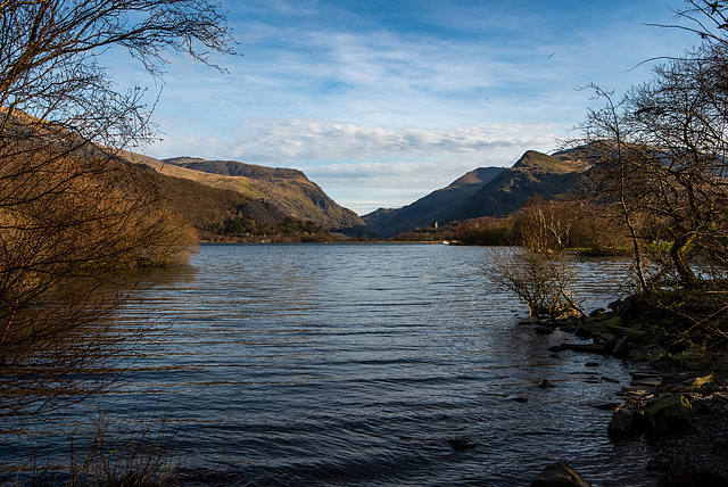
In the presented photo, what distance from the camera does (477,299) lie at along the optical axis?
111 ft

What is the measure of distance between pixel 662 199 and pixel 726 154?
34.4ft

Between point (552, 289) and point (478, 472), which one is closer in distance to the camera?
point (478, 472)

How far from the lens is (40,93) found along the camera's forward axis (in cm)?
617

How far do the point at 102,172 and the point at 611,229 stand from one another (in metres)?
19.7

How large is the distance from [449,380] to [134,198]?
10.6 m

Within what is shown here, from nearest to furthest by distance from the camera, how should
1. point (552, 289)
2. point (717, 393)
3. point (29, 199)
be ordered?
point (29, 199) → point (717, 393) → point (552, 289)

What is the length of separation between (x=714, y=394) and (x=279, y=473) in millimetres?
9184

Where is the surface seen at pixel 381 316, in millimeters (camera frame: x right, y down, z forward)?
(1021, 4250, 26094)

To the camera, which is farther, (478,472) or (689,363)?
(689,363)

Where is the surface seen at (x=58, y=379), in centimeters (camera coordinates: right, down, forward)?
(-446, 199, 658)

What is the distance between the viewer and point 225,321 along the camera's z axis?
24.5 m

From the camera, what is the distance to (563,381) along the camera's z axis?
1366 cm

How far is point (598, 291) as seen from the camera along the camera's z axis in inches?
1356

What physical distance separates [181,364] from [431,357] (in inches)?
353

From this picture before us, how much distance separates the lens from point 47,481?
7273 millimetres

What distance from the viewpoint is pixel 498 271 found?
25.0 meters

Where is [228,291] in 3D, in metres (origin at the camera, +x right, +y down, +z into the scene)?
(-11.63, 4.14, 38.53)

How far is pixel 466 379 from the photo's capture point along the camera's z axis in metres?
14.0

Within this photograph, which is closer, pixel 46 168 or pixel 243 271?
pixel 46 168

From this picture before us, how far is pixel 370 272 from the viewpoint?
199 ft

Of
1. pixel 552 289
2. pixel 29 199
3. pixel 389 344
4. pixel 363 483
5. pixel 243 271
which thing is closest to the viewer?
pixel 29 199

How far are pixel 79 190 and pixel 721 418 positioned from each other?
12.7m
